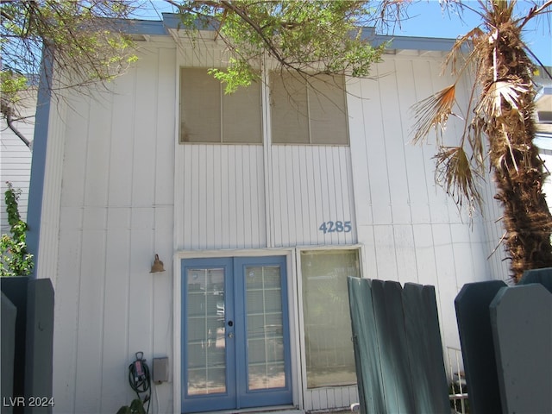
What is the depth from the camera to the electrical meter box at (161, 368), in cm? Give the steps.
Opposite edges: (160, 356), (160, 384)
Real size across the line of sight ≈ 40.5 cm
Apparent size = 384 - 356 = 28 px
Focal length ≈ 390 px
Depth = focal length * real size / apparent size = 390 * 40.5 / 28 = 564.1 cm
